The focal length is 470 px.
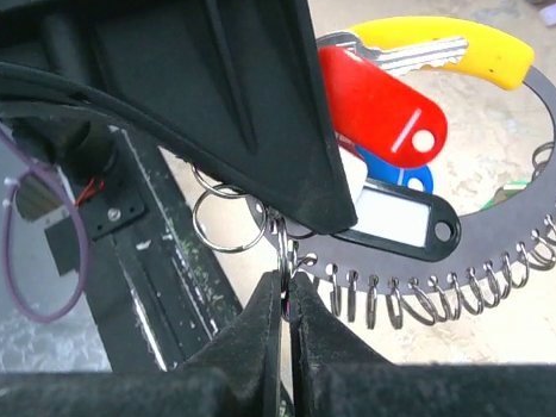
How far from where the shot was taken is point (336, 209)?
5.37 inches

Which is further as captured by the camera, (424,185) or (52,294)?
(52,294)

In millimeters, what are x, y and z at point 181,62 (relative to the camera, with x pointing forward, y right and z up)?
(126, -26, 39)

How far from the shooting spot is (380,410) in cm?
3.1

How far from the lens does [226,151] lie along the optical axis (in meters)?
0.13

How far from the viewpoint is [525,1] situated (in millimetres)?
572

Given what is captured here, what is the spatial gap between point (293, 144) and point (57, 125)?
1.257 feet

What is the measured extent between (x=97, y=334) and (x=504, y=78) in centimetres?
44.2

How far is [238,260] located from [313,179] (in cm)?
36.3

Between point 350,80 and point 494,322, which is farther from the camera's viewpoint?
point 494,322

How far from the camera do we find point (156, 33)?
0.12 meters

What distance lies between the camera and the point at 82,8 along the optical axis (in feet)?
0.38

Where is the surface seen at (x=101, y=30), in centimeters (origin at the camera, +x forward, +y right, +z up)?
(12.1, -4.5, 4.5)

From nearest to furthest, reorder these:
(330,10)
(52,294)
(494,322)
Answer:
(494,322), (52,294), (330,10)

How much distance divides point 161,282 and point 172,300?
0.94 inches

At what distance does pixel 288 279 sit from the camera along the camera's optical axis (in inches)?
5.17

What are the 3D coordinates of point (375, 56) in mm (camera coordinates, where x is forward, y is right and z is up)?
(145, 30, 47)

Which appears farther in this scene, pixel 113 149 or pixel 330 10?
pixel 330 10

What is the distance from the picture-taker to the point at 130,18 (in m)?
0.12

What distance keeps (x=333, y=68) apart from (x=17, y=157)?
1.866 feet

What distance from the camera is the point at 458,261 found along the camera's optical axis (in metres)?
0.16

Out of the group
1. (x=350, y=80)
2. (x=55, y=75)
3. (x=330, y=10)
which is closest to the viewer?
(x=55, y=75)

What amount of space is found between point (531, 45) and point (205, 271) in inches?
17.90
